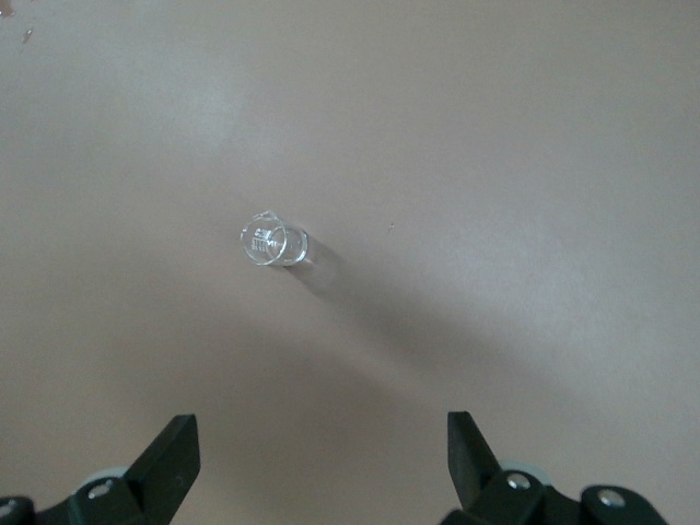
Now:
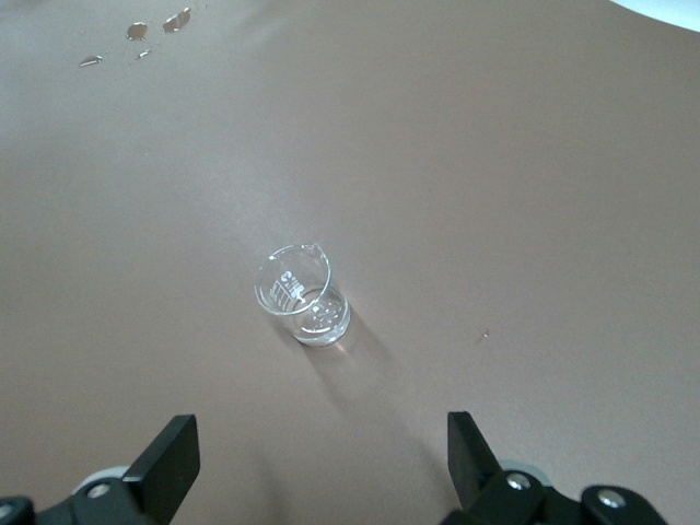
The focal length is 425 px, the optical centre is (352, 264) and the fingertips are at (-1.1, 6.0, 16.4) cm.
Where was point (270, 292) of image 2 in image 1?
[252, 247]
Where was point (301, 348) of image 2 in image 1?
[284, 269]
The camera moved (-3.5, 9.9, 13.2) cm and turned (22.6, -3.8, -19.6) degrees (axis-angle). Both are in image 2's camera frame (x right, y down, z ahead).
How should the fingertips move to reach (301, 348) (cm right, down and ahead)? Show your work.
Same point in image 1: (284, 269)
Lens distortion: small
With the camera's turn undone = (284, 269) rotated by (-22.6, 3.8, 19.6) degrees = (281, 421)
Parallax in y = 421 - 348 = 73 px
Pixels from centre = 421 - 264 = 157 px
Depth = (focal length * move down - pixels from centre * move ahead) / parallax = (425 * 9.9 - 157 * 13.2) / 73 = (4207.5 - 2072.4) / 73 = 2135.1 / 73 = 29.2 cm
Right of the camera = (x - centre x) * depth / focal length = (301 - 352) * 29.2 / 425 = -3.5 cm
Down from the camera = (y - centre y) * depth / focal length = (348 - 264) * 29.2 / 425 = 5.8 cm
Offset = (right, down, depth) - fingertips = (-3.5, 5.8, 29.2) - (-1.1, 6.0, 16.4) = (-2.4, -0.2, 12.8) cm
Between the fingers? no
